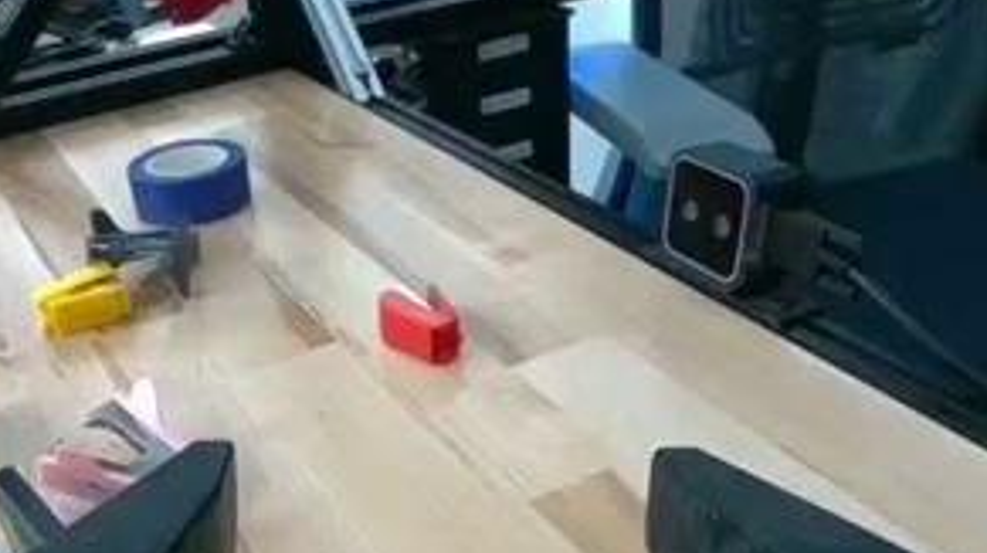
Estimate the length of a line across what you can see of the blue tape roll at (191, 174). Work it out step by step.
True span ≈ 6.1 cm
Edge pixels: (130, 181), (249, 181)
Span in the image = 249 - 130 = 119 px
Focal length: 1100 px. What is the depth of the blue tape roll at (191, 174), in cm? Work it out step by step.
Depth = focal length × true span / span in the image = 1100 × 6.1 / 119 = 56.4 cm
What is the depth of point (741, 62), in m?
1.157
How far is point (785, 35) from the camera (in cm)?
118.7
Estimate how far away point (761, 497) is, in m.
0.091
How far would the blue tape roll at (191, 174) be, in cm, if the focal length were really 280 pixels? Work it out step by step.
Depth = focal length × true span / span in the image = 280 × 6.1 / 119 = 14.4 cm
